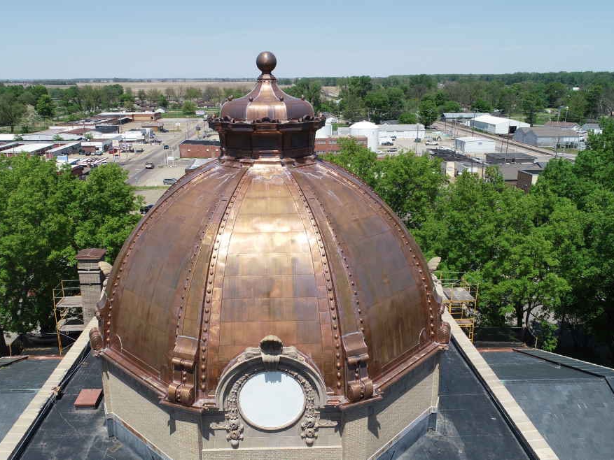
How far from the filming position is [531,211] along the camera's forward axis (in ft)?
132

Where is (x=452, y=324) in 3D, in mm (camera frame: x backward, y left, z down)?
(-28562, -8242, 5383)

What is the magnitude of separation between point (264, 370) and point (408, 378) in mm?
5968

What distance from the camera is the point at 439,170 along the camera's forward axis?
55640mm

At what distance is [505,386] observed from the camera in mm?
23710

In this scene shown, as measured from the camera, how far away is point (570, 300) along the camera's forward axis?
3847cm

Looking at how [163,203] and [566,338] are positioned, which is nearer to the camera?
[163,203]

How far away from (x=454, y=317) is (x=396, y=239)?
19.1 m

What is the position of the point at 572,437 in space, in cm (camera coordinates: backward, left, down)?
(-2194, -1143, 899)

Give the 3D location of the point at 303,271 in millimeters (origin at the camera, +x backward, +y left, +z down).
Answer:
(-16524, 126, 1384)

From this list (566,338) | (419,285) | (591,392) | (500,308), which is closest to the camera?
(419,285)

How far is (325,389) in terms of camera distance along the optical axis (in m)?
15.9

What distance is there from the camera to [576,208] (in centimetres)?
4248

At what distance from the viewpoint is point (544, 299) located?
36.5 meters

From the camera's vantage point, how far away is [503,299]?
3870cm

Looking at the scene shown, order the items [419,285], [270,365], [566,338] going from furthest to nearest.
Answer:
1. [566,338]
2. [419,285]
3. [270,365]

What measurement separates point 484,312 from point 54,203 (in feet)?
116

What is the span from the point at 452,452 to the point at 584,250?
2541cm

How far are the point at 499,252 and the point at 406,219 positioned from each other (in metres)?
22.6

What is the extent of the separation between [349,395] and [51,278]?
101 feet

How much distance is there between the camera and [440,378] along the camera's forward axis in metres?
23.6

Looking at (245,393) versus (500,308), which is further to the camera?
(500,308)
